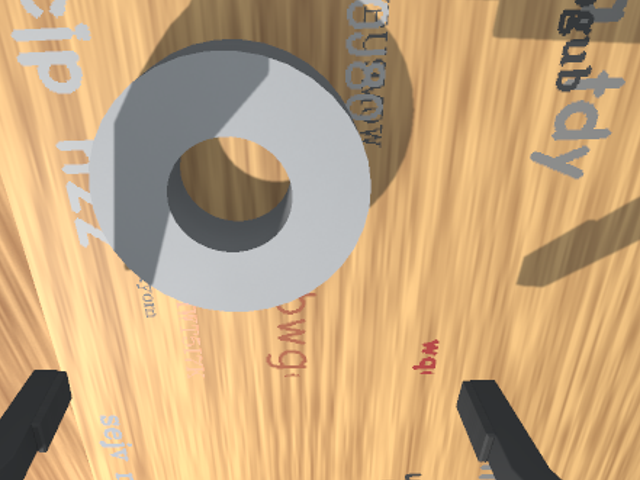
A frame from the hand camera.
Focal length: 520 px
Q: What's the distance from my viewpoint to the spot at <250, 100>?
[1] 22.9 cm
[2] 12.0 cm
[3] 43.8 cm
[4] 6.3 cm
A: 2
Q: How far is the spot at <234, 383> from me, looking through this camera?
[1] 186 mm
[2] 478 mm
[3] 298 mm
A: 1
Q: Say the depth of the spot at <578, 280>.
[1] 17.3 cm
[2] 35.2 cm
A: 1
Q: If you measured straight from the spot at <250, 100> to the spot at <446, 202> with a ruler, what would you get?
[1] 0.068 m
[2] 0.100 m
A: 1
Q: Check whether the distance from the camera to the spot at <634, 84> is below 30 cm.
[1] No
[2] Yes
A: 2
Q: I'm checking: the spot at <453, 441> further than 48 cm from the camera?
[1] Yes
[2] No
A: 2
